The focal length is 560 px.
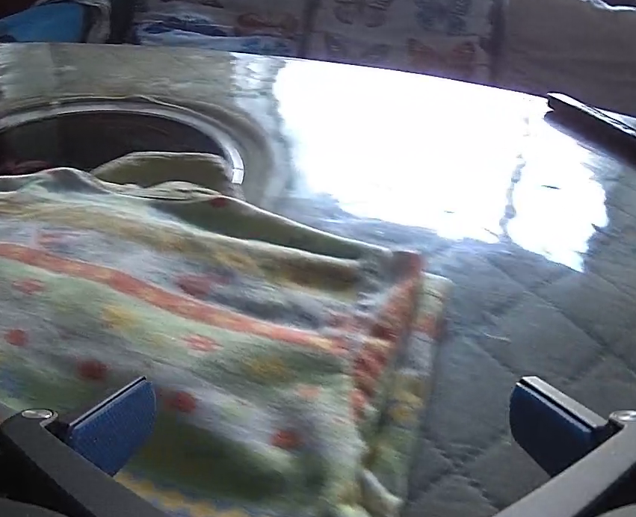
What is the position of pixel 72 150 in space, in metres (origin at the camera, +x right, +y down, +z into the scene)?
(-0.187, -0.081, 0.389)

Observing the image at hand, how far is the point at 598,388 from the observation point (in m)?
0.222

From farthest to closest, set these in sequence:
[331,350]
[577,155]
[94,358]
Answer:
[577,155], [331,350], [94,358]

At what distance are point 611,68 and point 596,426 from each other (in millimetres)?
1892

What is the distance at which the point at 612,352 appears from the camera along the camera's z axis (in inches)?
9.56

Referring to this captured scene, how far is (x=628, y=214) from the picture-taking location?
37.4 cm

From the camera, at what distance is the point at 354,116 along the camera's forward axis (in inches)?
18.82

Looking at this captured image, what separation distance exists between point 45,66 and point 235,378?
1.753 feet

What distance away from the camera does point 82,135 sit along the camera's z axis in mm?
409

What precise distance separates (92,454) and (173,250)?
15.4 cm

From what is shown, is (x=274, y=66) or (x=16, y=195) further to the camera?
(x=274, y=66)

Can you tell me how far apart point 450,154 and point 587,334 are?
0.213 m

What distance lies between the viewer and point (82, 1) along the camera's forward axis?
160.7cm

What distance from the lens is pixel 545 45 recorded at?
163.7 cm

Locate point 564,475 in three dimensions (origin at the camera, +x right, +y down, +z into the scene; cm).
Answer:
(3.5, 3.1, 7.0)

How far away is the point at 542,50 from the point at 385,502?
181.5cm

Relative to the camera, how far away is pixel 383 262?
25.5 cm

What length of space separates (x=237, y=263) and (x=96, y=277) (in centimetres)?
6.2

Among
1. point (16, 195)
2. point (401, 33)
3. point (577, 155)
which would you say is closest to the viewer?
point (16, 195)

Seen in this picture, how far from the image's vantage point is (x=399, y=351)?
215mm

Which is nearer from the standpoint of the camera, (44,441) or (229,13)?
(44,441)

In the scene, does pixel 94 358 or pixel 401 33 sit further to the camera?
pixel 401 33

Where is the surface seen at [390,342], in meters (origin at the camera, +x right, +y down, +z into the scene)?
(0.028, 0.033, 0.214)
